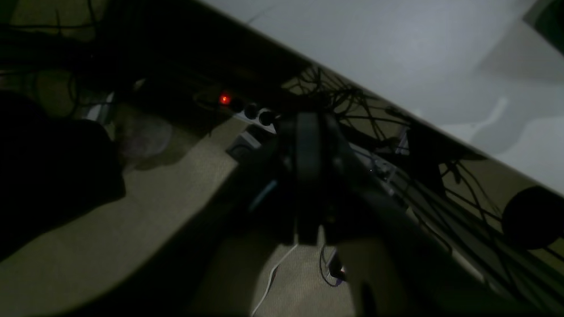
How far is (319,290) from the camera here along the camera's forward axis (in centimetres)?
104.8

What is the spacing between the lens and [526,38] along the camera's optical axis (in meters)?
0.146

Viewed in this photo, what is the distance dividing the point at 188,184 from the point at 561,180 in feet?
2.970

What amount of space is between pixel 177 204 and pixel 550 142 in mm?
946

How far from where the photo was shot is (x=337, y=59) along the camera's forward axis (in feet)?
0.492

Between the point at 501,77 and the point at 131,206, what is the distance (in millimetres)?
1019

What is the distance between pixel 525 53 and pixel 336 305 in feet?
3.522

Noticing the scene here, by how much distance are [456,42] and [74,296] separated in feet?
4.218

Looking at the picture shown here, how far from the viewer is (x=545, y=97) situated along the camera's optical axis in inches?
6.03

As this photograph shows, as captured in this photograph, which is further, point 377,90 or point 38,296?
point 38,296

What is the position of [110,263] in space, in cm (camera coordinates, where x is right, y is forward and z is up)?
(-53.6, 102.1, -33.2)

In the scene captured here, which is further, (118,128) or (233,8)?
(118,128)

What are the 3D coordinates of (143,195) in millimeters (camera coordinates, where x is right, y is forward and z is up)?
(-413, 967, -112)

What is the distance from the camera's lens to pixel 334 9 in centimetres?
14.5

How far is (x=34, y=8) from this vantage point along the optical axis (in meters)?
0.816

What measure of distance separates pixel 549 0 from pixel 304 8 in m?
0.124

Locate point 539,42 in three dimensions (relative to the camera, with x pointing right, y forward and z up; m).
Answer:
(0.133, 0.146, 0.060)

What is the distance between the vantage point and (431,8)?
0.472 feet

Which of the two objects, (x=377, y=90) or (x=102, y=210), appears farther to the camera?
(x=102, y=210)

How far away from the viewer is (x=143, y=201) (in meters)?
0.970

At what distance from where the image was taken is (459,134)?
0.158 meters
